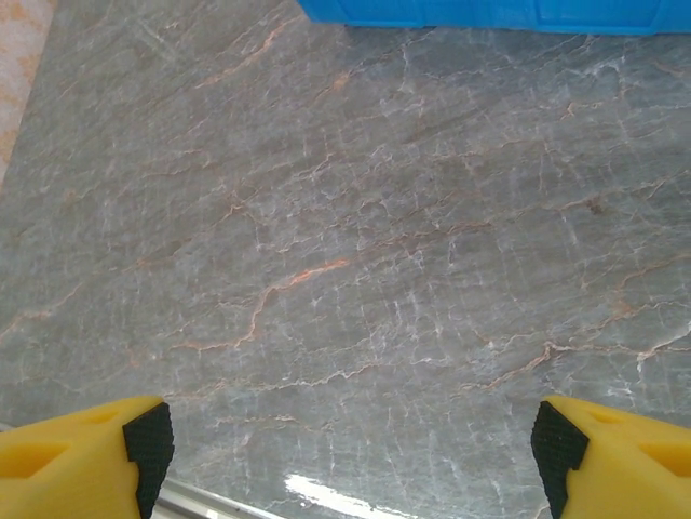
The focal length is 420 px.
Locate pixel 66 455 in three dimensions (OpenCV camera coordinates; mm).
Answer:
(-44, 31, 65)

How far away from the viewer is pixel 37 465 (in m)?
0.070

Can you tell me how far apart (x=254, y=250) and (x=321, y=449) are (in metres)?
0.173

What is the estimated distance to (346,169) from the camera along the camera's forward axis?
35.3cm

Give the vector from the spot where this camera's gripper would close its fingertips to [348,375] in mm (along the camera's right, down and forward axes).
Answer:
(-2, 52, 216)

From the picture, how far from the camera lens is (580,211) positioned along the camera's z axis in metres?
0.269

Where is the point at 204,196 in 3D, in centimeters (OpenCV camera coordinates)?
(-14.4, -5.9, 41.8)

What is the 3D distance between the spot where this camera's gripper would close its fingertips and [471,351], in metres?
0.202

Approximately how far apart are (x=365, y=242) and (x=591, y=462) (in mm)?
262

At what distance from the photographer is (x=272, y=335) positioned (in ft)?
1.132

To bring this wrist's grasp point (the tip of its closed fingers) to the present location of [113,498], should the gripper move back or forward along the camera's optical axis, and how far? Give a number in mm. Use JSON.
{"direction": "back", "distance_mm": 21}

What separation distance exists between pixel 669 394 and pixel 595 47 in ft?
0.748

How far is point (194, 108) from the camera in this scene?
0.457m

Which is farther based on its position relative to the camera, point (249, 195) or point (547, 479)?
point (249, 195)

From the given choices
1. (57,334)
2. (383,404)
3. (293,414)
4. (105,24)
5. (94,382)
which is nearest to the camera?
(383,404)

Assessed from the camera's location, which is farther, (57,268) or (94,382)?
(57,268)

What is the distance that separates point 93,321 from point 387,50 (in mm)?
401

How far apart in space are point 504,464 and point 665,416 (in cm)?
9.1

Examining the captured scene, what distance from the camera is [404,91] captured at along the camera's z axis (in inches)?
13.65

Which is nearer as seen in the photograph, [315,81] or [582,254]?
[582,254]

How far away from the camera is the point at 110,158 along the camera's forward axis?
1.648 ft

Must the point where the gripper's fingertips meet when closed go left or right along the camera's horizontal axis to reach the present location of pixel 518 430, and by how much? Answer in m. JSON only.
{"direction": "right", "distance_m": 0.102}

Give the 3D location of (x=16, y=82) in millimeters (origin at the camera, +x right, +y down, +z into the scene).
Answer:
(-545, -283, 684)

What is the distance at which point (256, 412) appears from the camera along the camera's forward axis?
335mm

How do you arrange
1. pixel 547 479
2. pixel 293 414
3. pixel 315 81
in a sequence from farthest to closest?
pixel 315 81, pixel 293 414, pixel 547 479

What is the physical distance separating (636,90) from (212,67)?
40.0 centimetres

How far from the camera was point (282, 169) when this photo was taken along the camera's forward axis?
0.383m
